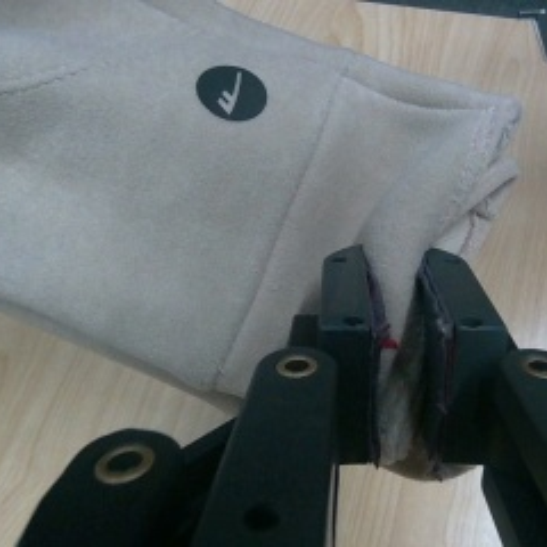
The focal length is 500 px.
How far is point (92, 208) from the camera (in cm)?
12.1
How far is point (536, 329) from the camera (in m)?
0.243
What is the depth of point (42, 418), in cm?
24.0
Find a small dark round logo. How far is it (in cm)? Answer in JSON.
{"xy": [231, 90], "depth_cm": 14.8}
